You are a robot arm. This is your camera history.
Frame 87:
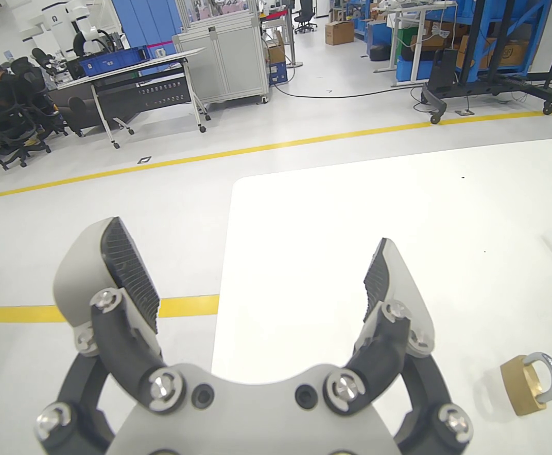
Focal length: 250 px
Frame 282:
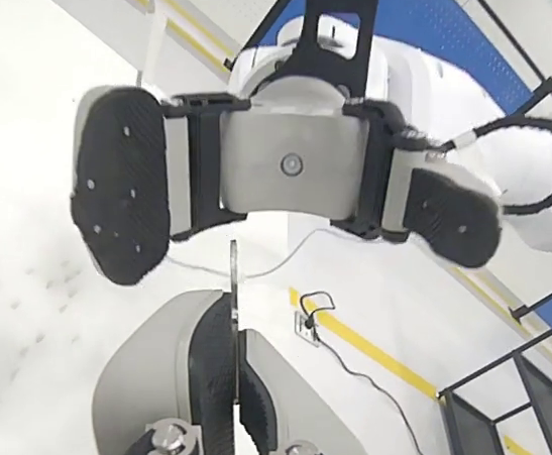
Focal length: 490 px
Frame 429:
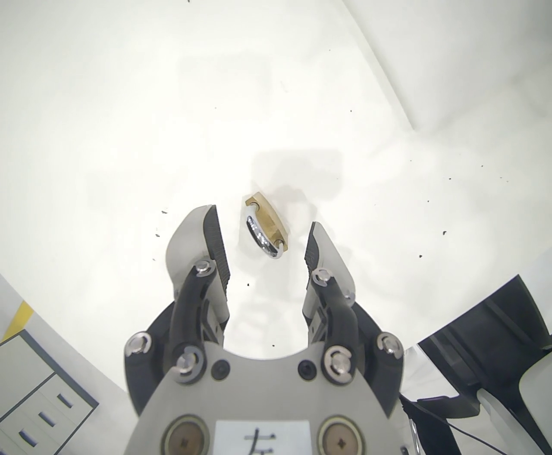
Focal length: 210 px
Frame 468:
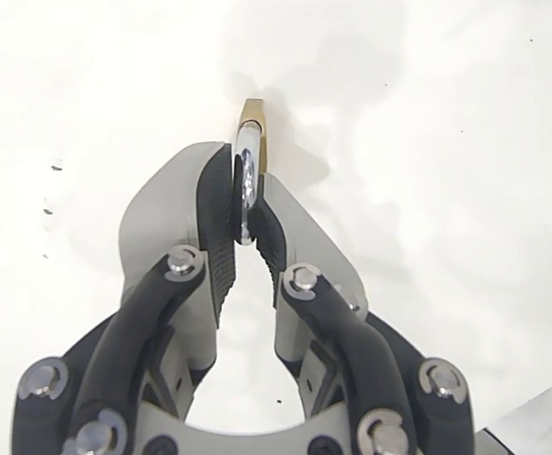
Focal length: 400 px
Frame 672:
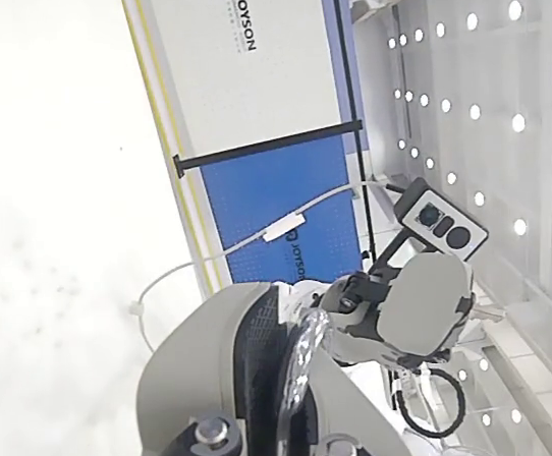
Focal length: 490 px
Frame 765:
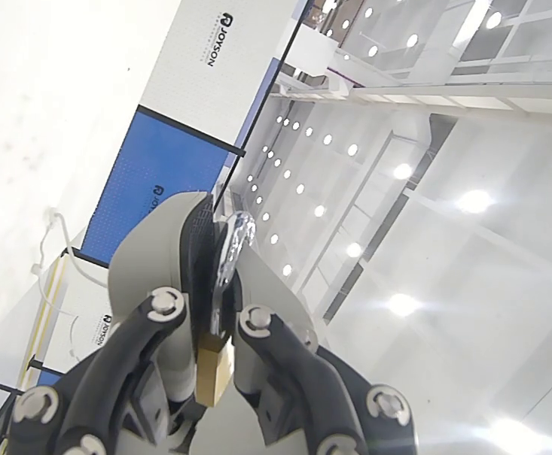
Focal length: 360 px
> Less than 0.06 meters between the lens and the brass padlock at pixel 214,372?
No.
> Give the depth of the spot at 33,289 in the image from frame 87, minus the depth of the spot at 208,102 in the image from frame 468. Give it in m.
1.12 meters.
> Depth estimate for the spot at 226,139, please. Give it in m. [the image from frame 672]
Around 3.12 meters.
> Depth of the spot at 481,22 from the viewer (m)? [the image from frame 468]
Around 0.14 meters.
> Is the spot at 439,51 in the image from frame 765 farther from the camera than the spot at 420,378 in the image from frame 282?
Yes.
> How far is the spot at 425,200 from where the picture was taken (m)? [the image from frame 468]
Around 0.17 meters.
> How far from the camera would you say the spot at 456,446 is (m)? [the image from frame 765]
Around 4.28 meters.
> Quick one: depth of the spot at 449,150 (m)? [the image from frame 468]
Around 0.16 meters.
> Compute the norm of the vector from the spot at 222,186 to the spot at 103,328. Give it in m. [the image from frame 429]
Around 0.22 meters.
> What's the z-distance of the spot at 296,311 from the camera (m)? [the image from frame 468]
Around 0.09 meters.
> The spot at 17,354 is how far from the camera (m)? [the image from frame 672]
Around 0.27 meters.
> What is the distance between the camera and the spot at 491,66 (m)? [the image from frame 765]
Around 4.93 meters.
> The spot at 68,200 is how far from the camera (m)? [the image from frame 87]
Around 1.91 meters.
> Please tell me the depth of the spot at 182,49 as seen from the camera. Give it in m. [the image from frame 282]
Around 2.86 meters.
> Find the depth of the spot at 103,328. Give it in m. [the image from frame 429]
Around 0.22 meters.
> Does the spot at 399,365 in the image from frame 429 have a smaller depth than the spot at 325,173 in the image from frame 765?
Yes.
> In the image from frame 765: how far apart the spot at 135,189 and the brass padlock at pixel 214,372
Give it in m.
Around 3.07 meters.
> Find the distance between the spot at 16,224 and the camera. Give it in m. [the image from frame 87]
Around 1.77 meters.
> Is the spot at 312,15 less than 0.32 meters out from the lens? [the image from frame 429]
Yes.
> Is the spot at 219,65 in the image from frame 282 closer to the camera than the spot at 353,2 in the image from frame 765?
Yes.
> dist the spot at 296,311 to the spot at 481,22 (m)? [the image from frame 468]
Around 0.13 meters.
